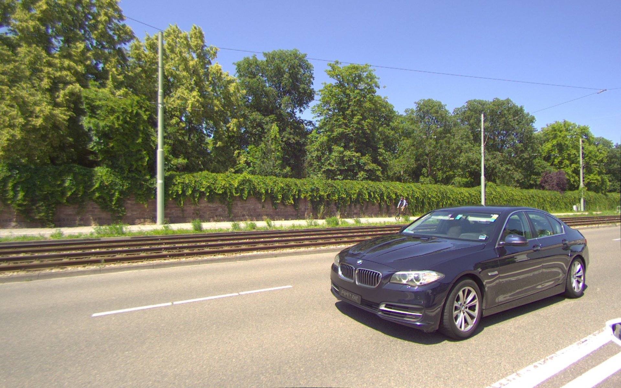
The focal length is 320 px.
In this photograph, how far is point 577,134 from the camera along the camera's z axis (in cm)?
5504

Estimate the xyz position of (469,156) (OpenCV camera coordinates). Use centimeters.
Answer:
(1877, -454, 3820)

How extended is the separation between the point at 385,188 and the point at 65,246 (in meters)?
22.4

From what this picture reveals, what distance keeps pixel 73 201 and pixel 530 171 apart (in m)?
55.4

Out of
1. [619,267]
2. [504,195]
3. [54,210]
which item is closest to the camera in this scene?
[619,267]

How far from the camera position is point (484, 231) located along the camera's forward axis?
5383 millimetres

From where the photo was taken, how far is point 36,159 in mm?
16852

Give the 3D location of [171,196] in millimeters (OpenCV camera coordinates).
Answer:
(-8355, -8, 18776)

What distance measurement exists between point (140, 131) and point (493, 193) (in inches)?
1388

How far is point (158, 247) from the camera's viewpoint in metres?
10.0

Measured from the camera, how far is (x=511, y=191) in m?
37.9

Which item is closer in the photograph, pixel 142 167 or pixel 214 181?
pixel 142 167

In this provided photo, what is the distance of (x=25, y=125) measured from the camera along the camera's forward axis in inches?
582

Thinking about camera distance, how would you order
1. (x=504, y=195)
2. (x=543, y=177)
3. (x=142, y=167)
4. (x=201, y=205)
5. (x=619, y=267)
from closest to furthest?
(x=619, y=267)
(x=142, y=167)
(x=201, y=205)
(x=504, y=195)
(x=543, y=177)

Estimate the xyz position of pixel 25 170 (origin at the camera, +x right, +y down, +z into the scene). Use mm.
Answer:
(-13836, -1183, 15303)

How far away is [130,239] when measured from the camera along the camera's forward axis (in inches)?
483

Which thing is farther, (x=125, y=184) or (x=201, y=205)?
(x=201, y=205)

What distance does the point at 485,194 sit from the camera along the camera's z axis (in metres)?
35.1

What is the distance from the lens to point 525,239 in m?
4.06

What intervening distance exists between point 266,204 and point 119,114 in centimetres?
995

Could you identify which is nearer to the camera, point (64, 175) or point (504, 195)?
point (64, 175)

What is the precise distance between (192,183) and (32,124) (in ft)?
25.3

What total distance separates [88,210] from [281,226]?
10.2 meters
